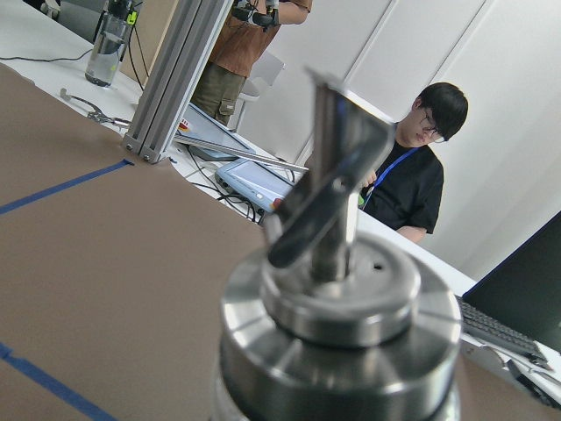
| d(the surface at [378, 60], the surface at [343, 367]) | 2368 mm |
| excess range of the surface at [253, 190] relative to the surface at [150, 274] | 503 mm |
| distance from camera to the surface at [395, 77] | 2285 mm |
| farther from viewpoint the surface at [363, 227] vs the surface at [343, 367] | The surface at [363, 227] |
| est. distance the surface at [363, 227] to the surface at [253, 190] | 409 mm |
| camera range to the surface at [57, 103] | 661 mm |
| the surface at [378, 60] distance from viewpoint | 2274 mm |
